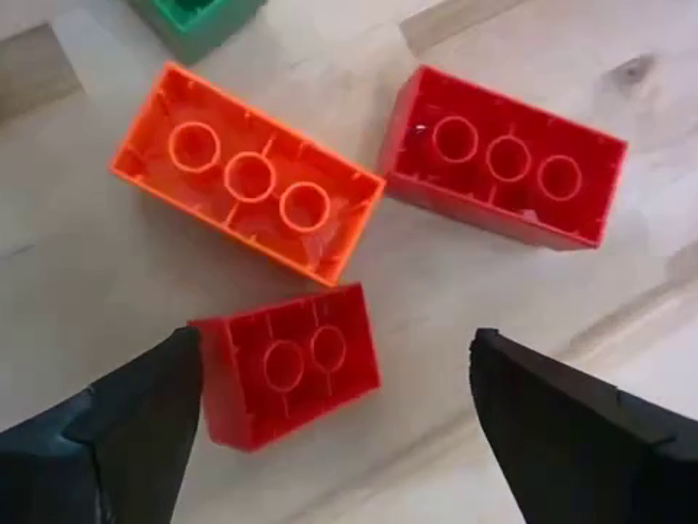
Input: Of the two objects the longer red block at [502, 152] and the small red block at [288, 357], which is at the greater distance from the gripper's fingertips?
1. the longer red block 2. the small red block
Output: 1
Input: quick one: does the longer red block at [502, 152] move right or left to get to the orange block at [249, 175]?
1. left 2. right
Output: 1
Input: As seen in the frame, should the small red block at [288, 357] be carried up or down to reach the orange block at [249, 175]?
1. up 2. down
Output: 1
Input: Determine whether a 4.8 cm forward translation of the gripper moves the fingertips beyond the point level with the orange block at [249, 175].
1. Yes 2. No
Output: 1
